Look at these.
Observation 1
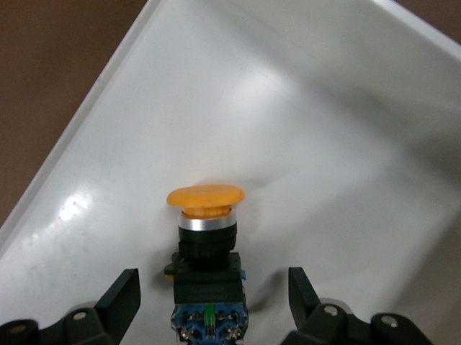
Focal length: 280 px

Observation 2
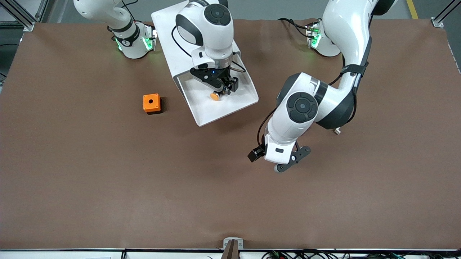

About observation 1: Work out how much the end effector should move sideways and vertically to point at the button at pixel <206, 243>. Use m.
0.001 to the left, 0.031 up

